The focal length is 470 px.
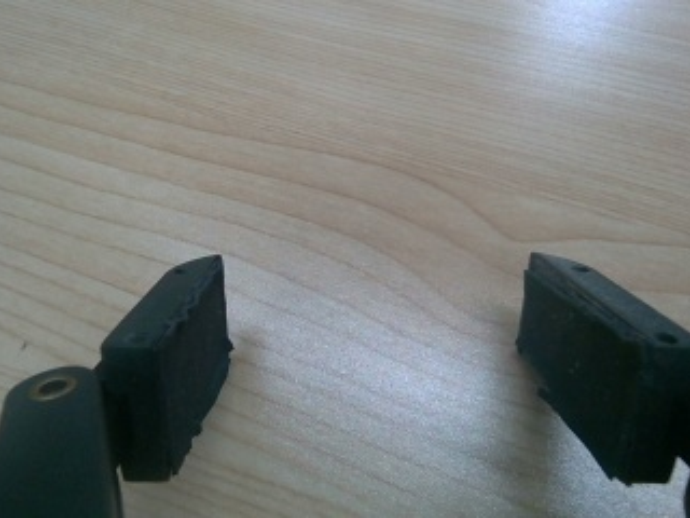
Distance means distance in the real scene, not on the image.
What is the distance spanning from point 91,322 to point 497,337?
0.327 feet

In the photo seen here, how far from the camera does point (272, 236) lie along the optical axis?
0.418 ft

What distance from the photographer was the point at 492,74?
0.157 meters

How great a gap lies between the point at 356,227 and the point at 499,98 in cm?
6.7

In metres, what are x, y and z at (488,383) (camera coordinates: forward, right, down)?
(0.106, 0.032, 0.028)

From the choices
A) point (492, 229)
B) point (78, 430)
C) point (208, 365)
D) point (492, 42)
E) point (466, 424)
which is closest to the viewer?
point (78, 430)

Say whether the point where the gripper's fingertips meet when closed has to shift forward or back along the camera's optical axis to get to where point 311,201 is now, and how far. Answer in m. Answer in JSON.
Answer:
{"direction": "forward", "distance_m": 0.020}

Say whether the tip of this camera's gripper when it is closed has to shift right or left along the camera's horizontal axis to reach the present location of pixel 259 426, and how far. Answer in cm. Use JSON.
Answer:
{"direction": "left", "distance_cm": 2.5}

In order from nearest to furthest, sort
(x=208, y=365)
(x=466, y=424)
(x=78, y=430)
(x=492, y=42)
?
(x=78, y=430) < (x=208, y=365) < (x=466, y=424) < (x=492, y=42)

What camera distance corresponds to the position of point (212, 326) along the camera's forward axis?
84 mm

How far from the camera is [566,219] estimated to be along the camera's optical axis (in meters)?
0.128

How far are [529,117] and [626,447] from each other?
10.8 cm

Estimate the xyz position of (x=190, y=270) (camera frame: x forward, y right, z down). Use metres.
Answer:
(0.086, -0.029, 0.002)

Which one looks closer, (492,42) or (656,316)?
(656,316)

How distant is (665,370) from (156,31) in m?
0.191

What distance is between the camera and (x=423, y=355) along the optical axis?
0.110 metres

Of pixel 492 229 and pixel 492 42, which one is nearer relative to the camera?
pixel 492 229

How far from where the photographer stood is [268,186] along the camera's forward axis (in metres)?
0.136

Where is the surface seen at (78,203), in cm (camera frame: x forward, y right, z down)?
(13.5, -7.8, -1.6)

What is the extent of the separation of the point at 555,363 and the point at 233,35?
0.156 m

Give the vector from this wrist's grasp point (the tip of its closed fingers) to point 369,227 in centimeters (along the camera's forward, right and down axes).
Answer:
(1.5, 0.1, -1.5)

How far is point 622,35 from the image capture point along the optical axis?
0.538ft

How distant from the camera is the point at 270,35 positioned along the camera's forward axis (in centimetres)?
17.2

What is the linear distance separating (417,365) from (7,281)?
4.30 inches

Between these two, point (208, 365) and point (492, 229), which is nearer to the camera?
point (208, 365)

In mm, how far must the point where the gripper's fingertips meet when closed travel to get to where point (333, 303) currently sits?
11

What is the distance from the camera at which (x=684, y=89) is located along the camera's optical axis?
0.150 metres
